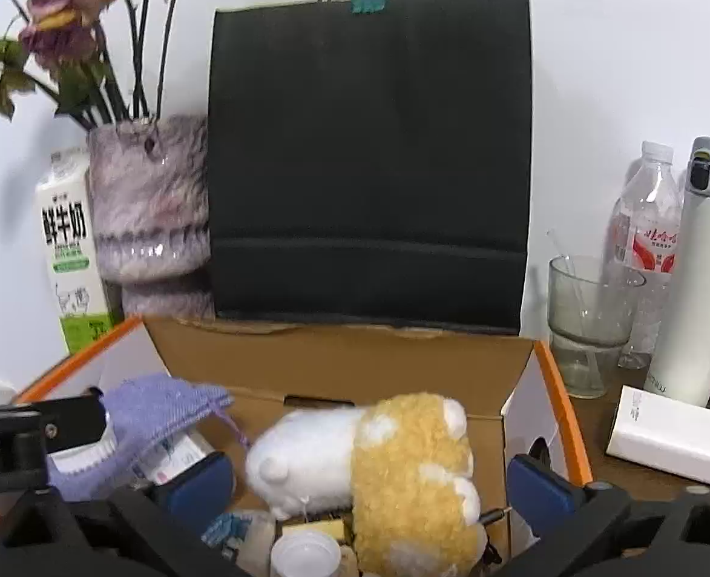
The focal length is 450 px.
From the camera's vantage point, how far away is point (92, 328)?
0.442 meters

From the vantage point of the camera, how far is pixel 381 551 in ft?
0.510

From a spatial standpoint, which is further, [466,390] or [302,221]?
[302,221]

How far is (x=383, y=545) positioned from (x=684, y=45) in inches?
20.32

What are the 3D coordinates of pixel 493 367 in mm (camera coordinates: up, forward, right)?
(-55, 308, 99)

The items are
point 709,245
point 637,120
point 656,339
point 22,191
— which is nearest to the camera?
point 709,245

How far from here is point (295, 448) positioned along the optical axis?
0.215 m

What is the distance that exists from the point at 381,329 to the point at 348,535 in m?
0.156

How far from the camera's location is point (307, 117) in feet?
1.083

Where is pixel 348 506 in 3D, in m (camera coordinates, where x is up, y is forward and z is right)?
(-0.107, 0.204, -0.004)

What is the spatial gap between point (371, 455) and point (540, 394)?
12.4cm

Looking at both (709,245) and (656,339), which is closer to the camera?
(709,245)

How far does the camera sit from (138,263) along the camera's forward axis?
0.368m

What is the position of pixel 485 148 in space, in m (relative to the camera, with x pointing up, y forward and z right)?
(0.101, 0.299, 0.090)

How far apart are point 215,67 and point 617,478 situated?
43.3 cm

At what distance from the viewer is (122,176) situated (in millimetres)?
347

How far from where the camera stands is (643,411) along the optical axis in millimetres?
272

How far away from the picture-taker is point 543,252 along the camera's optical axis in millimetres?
428

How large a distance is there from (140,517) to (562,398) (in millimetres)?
217

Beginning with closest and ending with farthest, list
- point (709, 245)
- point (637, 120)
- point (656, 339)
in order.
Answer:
1. point (709, 245)
2. point (656, 339)
3. point (637, 120)

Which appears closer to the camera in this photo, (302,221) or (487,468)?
(487,468)

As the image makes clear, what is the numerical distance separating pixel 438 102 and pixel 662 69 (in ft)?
0.875

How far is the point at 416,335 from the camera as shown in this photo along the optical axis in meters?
0.314
